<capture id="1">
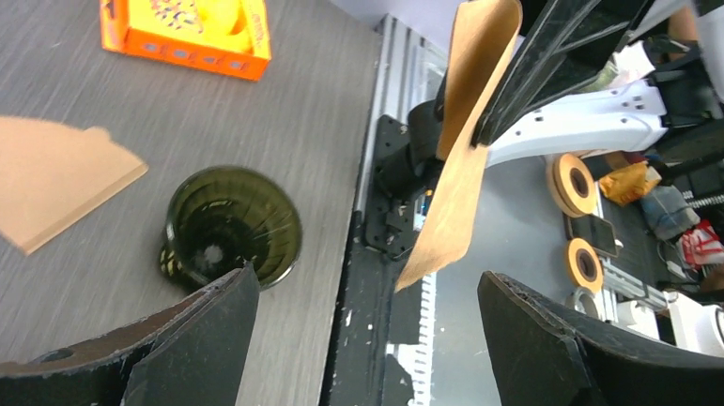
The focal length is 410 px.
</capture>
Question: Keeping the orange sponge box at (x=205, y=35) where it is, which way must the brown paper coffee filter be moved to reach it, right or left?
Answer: right

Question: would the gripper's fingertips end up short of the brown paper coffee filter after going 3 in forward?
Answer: yes

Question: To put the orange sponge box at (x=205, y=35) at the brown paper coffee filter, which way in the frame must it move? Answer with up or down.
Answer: down

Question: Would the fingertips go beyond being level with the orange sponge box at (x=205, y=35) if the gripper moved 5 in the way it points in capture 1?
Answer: no

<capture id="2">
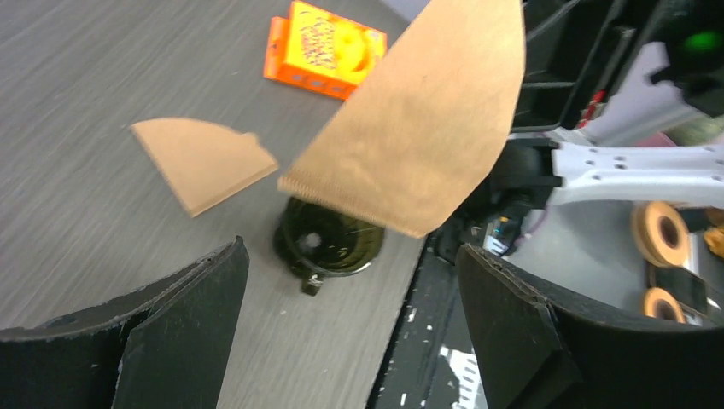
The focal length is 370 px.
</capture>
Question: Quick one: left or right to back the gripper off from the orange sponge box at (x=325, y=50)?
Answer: right

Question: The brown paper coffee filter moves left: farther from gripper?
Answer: yes

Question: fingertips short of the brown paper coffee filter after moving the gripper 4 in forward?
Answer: yes

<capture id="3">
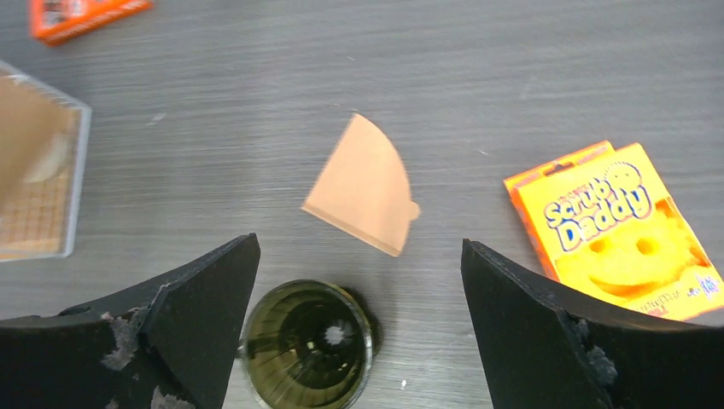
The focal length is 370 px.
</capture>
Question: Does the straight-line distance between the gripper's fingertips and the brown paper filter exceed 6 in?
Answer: yes

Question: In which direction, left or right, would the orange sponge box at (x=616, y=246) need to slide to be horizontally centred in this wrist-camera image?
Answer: left

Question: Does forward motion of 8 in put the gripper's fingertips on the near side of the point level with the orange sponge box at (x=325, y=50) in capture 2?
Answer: yes

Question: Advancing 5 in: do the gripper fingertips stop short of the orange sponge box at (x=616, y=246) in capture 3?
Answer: no

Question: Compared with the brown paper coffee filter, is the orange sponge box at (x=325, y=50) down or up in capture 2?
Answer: up

